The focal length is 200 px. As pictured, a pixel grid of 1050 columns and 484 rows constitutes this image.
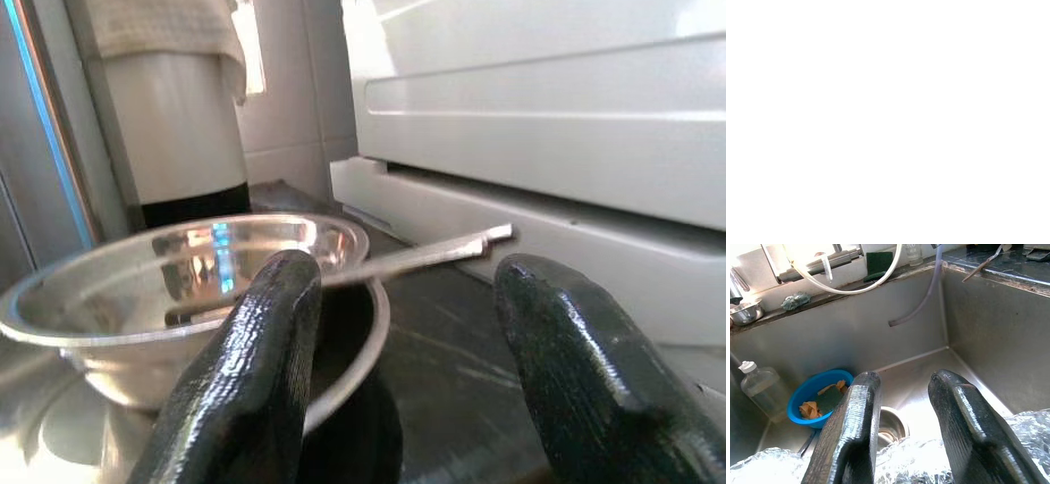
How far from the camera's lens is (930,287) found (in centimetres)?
45.1

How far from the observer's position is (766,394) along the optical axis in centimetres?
44.9

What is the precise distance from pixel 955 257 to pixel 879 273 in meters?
0.160

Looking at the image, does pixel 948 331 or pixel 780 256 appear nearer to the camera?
pixel 780 256

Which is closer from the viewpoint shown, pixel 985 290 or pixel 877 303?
pixel 985 290

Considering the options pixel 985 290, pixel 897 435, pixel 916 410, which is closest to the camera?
pixel 985 290

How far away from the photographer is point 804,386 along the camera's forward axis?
0.488 metres

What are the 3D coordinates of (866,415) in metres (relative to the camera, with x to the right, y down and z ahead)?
(-0.008, 0.017, 0.062)

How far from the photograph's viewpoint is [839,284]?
0.456 m

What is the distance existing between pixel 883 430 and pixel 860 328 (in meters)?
0.239

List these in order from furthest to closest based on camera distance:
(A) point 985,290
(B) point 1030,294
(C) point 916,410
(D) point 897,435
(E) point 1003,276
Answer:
1. (C) point 916,410
2. (D) point 897,435
3. (A) point 985,290
4. (E) point 1003,276
5. (B) point 1030,294

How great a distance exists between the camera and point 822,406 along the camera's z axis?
45.8cm

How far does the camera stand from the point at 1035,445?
104 mm

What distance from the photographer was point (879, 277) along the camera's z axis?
1.419 feet

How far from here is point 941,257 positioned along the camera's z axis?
16.69 inches

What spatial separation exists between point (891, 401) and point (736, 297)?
0.325 meters

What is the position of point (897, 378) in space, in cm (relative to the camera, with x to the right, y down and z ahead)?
(1.5, 4.0, 50.1)

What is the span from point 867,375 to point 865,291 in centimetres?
36.7

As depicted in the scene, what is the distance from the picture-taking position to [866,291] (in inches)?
17.01

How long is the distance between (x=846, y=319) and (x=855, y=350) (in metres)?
0.083

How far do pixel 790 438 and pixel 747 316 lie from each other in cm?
27.5

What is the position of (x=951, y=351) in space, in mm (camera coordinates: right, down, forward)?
(157, -28, 517)
